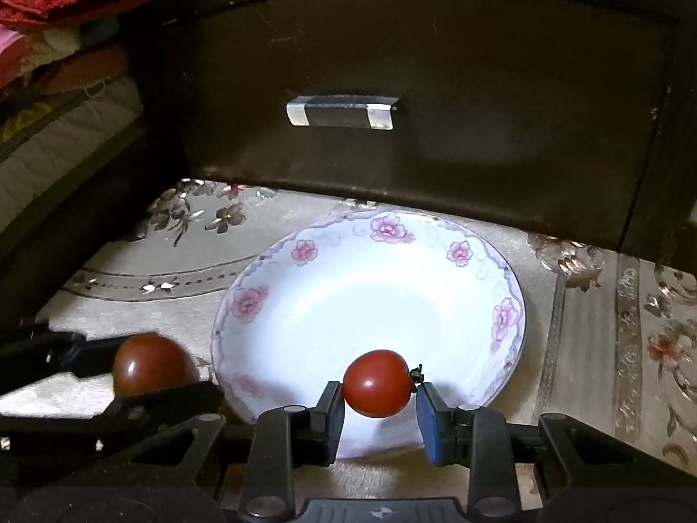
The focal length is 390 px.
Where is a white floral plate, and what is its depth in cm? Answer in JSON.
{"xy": [414, 285], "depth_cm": 25.8}
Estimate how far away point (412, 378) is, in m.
0.14
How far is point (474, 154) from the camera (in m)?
0.26
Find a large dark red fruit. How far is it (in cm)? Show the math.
Location: (376, 381)
Edges: (366, 353), (387, 416)
Size in the image = √((387 − 366)² + (416 − 353)²) = 66 px
True size ≈ 2.4 cm
Distance = focal length × true size / size in the image = 390 × 2.4 / 66 = 14.2 cm
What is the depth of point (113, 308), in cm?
27.9
